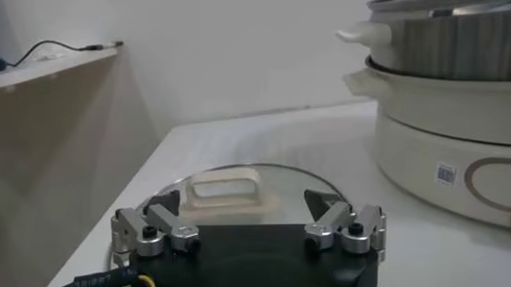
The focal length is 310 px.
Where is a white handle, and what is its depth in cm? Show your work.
Position in the image: (369, 33)
Opposite edges: (336, 34), (391, 34)
Size in pixels = 391 - 336 = 55 px
Physical size: about 5.8 cm
Distance = focal length * physical size / size in pixels = 310 * 5.8 / 55 = 32.7 cm
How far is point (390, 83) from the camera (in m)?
0.336
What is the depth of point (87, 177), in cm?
85.7
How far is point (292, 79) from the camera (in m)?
0.701
